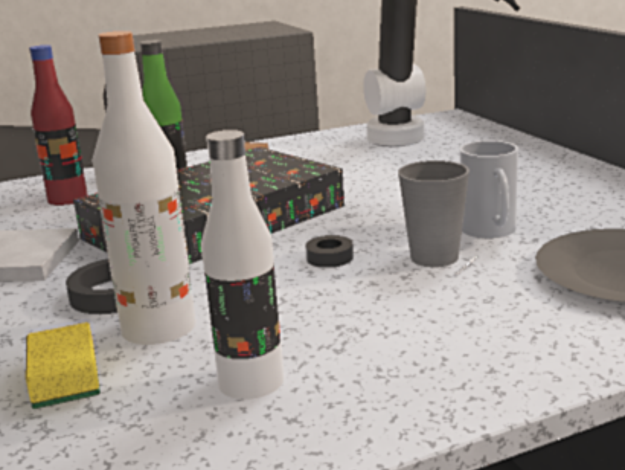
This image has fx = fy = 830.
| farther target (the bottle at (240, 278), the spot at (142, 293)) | the spot at (142, 293) |
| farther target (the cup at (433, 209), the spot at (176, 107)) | the spot at (176, 107) |
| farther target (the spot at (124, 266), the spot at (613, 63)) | the spot at (613, 63) |
